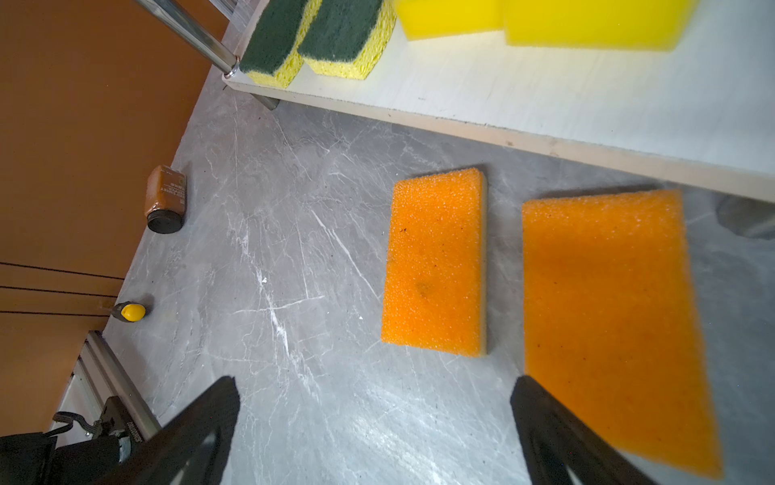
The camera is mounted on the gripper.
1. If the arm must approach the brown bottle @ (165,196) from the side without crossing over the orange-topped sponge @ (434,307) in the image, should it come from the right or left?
Left.
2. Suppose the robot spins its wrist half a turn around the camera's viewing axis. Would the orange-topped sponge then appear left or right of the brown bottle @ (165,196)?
Left.
